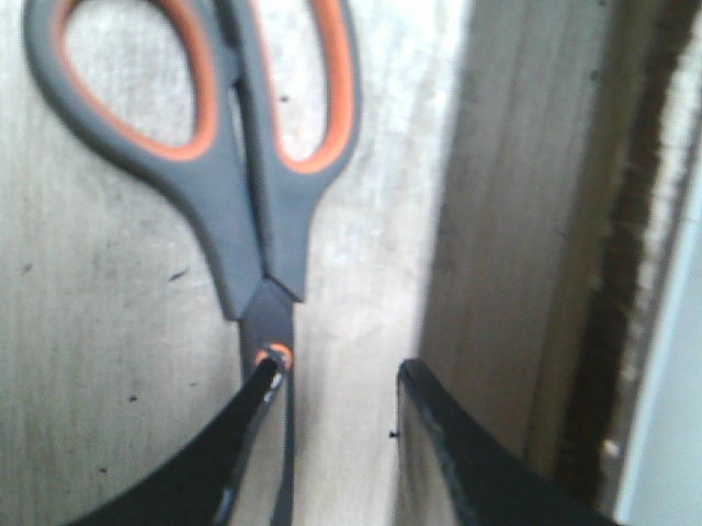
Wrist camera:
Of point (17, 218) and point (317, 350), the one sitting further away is point (317, 350).
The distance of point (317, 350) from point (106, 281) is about 69mm.
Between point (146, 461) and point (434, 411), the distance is 100mm.
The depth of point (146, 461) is 152mm.
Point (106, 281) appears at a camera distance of 142mm.
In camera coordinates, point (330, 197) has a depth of 173mm.
